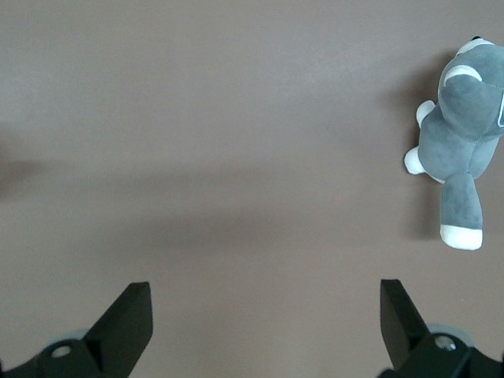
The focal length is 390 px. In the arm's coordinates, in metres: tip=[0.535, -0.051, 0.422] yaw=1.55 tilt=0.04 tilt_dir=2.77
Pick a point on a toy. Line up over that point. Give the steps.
Toy: pixel (491, 88)
Where the gripper would land: (278, 163)
Error right in the image ≈ 0.247 m
Error up in the image ≈ 0.099 m
Image right, in the arm's axes = (cos(yaw), sin(yaw)) = (cos(1.55), sin(1.55)) = (0.021, 1.000)
Image up, in the arm's axes = (-sin(yaw), cos(yaw)) = (-1.000, 0.021)
Move = error right · image right + error up · image up = 0.247 · (0.021, 1.000) + 0.099 · (-1.000, 0.021) = (-0.094, 0.249) m
Target = tip + move = (0.535, -0.051) + (-0.094, 0.249) = (0.441, 0.198) m
Length of the move = √((-0.094)² + 0.249²) = 0.266 m
Lined up already (within 0.02 m)? 0.266 ≥ 0.02, so no
